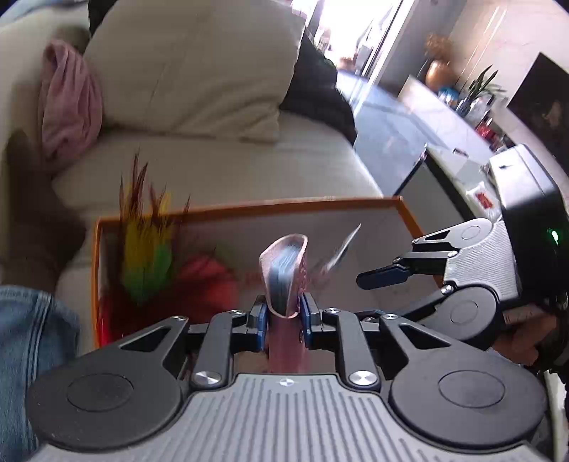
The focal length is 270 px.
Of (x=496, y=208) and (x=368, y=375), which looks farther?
(x=496, y=208)

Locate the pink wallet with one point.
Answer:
(284, 273)

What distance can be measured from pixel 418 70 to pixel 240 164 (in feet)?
8.857

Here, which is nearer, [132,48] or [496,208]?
[132,48]

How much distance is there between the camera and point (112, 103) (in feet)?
1.035

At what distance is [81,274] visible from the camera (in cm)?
23.5

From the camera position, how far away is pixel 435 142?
1.906 m

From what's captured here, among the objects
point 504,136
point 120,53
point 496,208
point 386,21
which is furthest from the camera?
point 386,21

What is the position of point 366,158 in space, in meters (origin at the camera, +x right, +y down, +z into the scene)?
(0.424, -0.433, 1.334)

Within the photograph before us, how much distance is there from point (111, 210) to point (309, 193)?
0.929 feet

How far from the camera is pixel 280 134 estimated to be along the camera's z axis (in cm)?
46.8

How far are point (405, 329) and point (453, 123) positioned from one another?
2453 millimetres

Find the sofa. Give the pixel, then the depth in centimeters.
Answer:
(221, 166), 37.2 centimeters

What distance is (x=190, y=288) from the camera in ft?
0.587

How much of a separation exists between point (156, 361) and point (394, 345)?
0.072 meters

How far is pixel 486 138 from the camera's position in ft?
5.459

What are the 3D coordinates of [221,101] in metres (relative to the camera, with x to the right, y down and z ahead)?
(-0.106, -0.223, 0.382)

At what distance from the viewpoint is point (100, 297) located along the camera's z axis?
127 mm

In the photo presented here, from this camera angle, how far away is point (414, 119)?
2.062 meters
